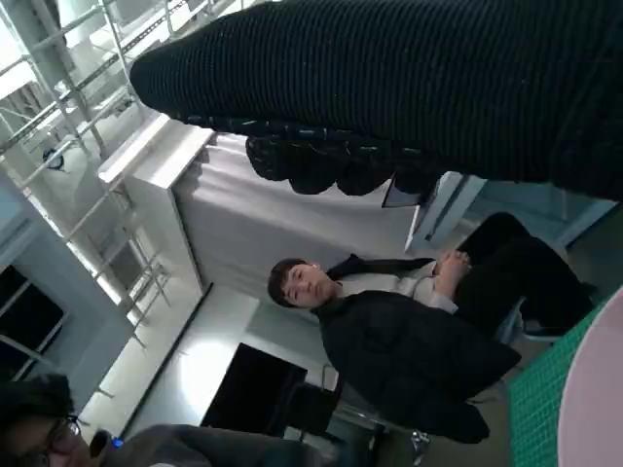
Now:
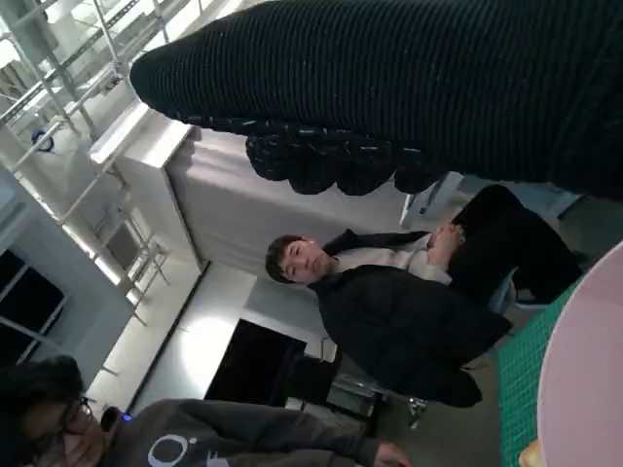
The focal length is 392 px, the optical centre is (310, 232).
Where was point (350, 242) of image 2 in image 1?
[354, 267]
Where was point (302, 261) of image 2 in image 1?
[304, 285]
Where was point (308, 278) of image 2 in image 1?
[310, 303]
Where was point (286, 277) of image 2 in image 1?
[288, 301]
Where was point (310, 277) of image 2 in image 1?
[312, 302]
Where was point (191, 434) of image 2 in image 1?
[183, 463]
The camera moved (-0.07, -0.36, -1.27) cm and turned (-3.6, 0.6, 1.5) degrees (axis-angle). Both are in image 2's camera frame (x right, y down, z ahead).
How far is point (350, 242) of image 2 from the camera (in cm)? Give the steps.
Same point in image 1: (354, 267)
Lens distortion: small
Corrected for the turn = (354, 267) rotated by (3.6, -0.6, -1.5) degrees = (350, 241)
Parallax in y = 241 - 242 = -1 px, too small to triangulate
Depth by eye ≈ 147.9 cm
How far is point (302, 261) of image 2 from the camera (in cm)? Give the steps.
Same point in image 1: (304, 285)
Lens distortion: small
Corrected for the turn = (304, 285) rotated by (3.6, -0.6, -1.5) degrees = (301, 260)
Parallax in x = 301 - 302 = -1 px, too small to triangulate
Depth by eye ≈ 134.3 cm
